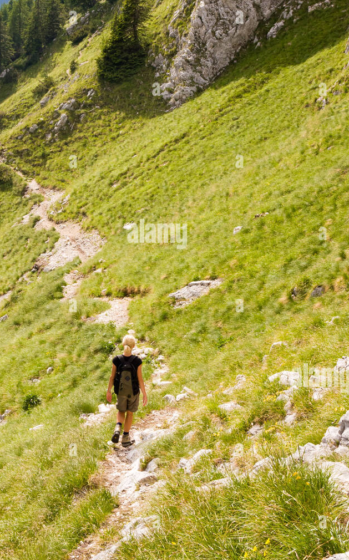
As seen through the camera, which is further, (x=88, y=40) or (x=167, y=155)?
(x=88, y=40)

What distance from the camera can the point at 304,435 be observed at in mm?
6334

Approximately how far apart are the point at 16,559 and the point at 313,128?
2535cm

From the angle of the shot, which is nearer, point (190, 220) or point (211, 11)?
point (190, 220)

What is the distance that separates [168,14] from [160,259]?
47646 millimetres

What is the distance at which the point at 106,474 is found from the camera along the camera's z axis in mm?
8300

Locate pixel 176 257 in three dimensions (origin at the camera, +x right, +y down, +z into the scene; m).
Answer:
(0.07, -1.36, 21.05)

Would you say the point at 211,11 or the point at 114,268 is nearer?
the point at 114,268

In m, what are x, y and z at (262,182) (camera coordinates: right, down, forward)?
(5.39, -6.10, 22.26)

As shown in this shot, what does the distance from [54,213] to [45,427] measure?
29.7 metres

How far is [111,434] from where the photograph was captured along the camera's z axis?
387 inches

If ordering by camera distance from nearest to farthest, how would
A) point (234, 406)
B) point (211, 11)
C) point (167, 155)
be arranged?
point (234, 406), point (167, 155), point (211, 11)

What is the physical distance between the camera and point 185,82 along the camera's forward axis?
42374 mm

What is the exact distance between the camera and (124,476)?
811cm

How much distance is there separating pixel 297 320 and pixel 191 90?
38.0 m

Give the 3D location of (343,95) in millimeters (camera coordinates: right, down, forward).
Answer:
(11294, -12432, 24038)

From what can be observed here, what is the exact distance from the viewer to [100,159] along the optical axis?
4267 centimetres

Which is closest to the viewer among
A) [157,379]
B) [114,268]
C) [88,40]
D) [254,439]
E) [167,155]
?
[254,439]

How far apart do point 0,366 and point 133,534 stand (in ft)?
48.3

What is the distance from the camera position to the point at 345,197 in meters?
16.2

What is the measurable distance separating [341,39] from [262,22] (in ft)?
42.7

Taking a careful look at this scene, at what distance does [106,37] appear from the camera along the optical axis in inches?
2177

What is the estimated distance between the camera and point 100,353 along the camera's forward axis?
16523mm
